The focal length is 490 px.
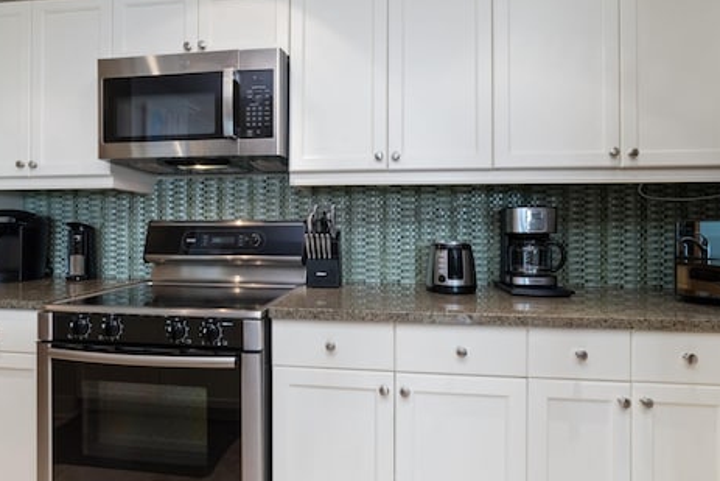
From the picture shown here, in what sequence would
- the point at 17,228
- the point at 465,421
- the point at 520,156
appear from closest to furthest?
the point at 465,421
the point at 520,156
the point at 17,228

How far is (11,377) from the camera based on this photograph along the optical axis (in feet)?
5.56

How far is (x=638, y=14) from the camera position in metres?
1.77

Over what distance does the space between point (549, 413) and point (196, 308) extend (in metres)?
1.14

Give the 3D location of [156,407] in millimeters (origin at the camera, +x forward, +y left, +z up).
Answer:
(1576, 674, -548)

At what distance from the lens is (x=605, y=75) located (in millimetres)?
1783

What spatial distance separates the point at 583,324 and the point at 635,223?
875 mm

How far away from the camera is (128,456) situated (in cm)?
159

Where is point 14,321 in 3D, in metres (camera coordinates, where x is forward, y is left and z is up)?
(1.69, 1.24, -0.29)

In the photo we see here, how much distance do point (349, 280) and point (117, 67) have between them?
1.30m

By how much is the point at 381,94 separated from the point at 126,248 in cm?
145

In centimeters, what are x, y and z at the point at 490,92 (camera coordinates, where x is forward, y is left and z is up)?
(183, -48, 55)

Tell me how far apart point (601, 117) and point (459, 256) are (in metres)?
0.70

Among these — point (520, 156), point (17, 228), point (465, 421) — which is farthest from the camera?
point (17, 228)

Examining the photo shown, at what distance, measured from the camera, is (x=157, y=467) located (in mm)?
1573

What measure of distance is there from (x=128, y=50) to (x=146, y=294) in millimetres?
1014

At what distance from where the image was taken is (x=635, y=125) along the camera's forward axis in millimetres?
1776

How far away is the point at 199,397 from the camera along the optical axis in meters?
1.55

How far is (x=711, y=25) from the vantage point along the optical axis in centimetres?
175

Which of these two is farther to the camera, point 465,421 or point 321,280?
point 321,280

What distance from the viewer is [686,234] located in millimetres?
1736

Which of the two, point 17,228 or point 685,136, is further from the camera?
point 17,228
